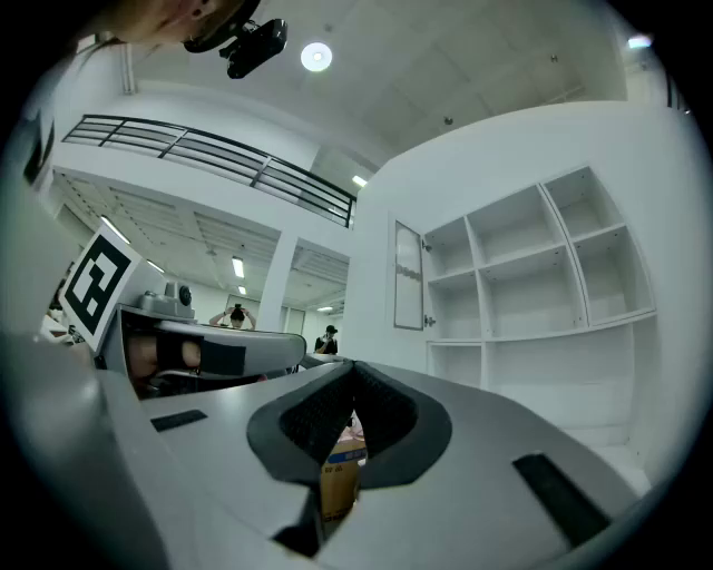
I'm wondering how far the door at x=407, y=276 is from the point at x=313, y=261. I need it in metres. 2.26 m
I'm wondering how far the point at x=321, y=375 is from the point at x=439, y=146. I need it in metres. 2.04 m
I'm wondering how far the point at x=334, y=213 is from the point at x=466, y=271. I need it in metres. 2.22 m
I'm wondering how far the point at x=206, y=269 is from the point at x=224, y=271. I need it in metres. 0.65 m
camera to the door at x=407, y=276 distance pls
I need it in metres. 0.79 m
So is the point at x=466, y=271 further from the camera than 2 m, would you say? No
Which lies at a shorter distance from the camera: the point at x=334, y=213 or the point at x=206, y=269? The point at x=334, y=213
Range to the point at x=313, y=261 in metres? 2.80 m
